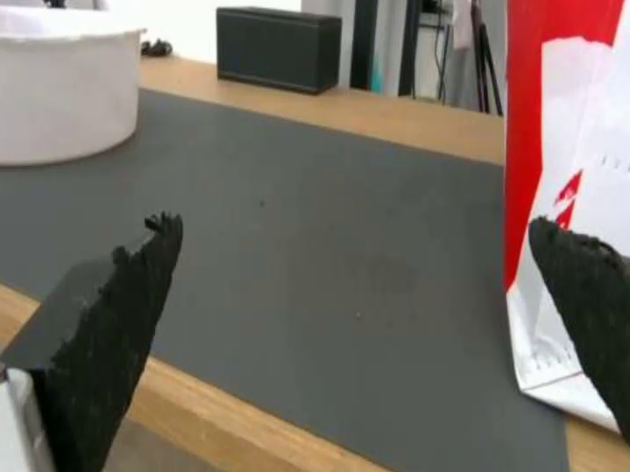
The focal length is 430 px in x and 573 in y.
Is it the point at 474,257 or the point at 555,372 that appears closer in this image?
the point at 555,372

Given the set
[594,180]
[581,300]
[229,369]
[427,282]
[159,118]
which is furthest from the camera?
[159,118]

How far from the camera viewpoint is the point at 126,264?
3.81 inches

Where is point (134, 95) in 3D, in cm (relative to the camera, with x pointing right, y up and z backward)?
(-20.6, 12.1, -49.3)

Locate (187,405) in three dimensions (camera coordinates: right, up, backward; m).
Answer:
(-0.070, -0.070, -0.236)

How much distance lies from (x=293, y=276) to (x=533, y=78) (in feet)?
0.618

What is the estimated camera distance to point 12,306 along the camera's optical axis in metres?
0.292

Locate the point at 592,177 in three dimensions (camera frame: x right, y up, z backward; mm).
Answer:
(129, 20, -194)

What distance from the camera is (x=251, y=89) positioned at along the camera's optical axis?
753 millimetres

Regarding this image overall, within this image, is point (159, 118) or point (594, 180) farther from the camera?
point (159, 118)

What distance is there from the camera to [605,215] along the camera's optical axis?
19.4cm

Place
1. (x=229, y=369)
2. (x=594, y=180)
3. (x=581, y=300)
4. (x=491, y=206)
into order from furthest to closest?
(x=491, y=206) > (x=229, y=369) > (x=594, y=180) > (x=581, y=300)

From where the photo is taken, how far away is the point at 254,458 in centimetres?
22.2

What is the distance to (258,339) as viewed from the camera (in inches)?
10.65

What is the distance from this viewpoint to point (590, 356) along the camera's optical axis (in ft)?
0.334

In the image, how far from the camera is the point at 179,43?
3.204ft

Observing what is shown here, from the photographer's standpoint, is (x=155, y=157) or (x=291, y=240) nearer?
(x=291, y=240)

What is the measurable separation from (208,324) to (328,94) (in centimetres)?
55.2

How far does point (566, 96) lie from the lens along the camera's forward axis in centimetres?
19.6

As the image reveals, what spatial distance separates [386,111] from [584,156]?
52.0 cm

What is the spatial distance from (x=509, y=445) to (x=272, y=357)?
135 mm

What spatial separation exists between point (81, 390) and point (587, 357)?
112mm

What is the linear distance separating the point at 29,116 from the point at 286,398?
1.124 feet
